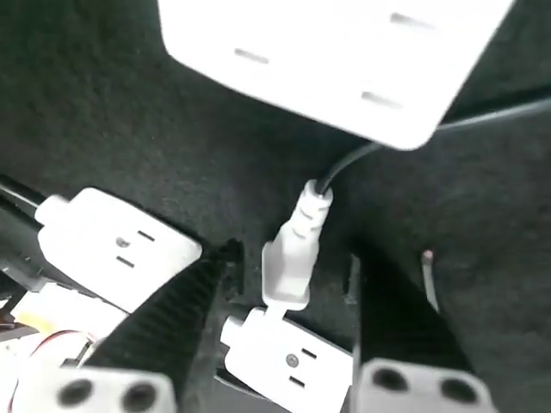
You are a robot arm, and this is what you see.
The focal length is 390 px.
farther from camera: the spot at (x=246, y=266) or the spot at (x=427, y=221)? Reply in plain English.
Answer:
The farther one is the spot at (x=246, y=266).
which of the small socket at pixel (x=293, y=353) and the spot at (x=445, y=252) does the camera see from farther away
Reply in plain English.
Answer:
The small socket at pixel (x=293, y=353), by depth.
Of the spot at (x=403, y=284) and the spot at (x=76, y=233), is the latter farther from the camera?
Answer:
Yes
distance from camera to the spot at (x=320, y=200)? Reply in plain English.
Answer:
The spot at (x=320, y=200) sits about 10.1 centimeters away.
how far between the spot at (x=403, y=284) and the small socket at pixel (x=293, y=353)
Reply in plain English.
Answer:
Around 7.7 centimeters, point to point.
Given 27 centimeters, is the spot at (x=263, y=309) nearer the camera than that?
Answer:
Yes
